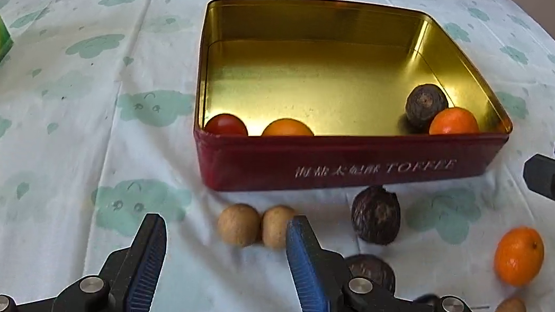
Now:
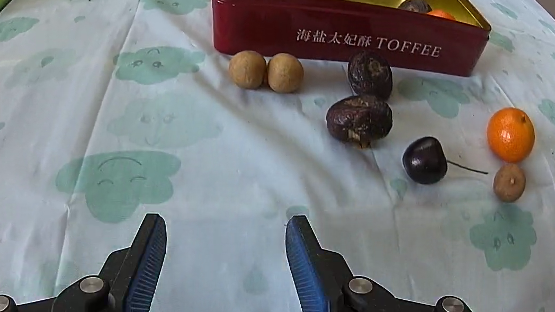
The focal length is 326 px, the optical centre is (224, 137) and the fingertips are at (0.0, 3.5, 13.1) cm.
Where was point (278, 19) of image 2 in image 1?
[274, 160]
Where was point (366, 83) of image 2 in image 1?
[371, 233]
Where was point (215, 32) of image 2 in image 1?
[202, 172]
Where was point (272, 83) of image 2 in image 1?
[267, 243]
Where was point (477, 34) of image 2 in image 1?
[495, 137]
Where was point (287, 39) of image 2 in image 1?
[285, 176]
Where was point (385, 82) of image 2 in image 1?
[393, 226]
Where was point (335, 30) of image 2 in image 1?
[339, 164]
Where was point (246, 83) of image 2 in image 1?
[238, 245]
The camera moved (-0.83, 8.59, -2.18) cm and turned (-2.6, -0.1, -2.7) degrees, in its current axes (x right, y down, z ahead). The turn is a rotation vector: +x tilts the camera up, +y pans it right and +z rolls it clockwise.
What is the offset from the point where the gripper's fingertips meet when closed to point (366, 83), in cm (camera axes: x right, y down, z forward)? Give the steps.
Match in image 1: (371, 233)
Lens distortion: too large to triangulate
Depth ≈ 19.4 cm
Right of the camera ≈ 9.1 cm
Down from the camera ≈ -3.5 cm
From the fingertips = (right, down, depth) - fingertips = (9.1, -3.5, 19.4) - (0.0, 3.5, 13.1) = (9.1, -7.0, 6.3) cm
Between the fingers? no
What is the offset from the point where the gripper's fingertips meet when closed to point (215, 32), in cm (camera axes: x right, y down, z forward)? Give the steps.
Match in image 1: (202, 172)
Lens distortion: small
Without the rotation = (202, 172) rotated by (2.6, 0.1, 2.7) degrees = (201, 156)
Parallax in y = 156 - 32 = 124 px
Pixels from centre = 156 - 137 = 19 px
Depth = (focal length × move down - pixels from centre × move ahead) / parallax = (326 × 8.59 - 19 × (-2.18)) / 124 = (2800.34 - (-41.42)) / 124 = 2841.76 / 124 = 22.9 cm
Right of the camera ≈ -0.6 cm
Down from the camera ≈ -7.7 cm
From the fingertips = (right, down, depth) - fingertips = (-0.6, -7.7, 22.9) - (0.0, 3.5, 13.1) = (-0.6, -11.2, 9.8) cm
Between the fingers? no
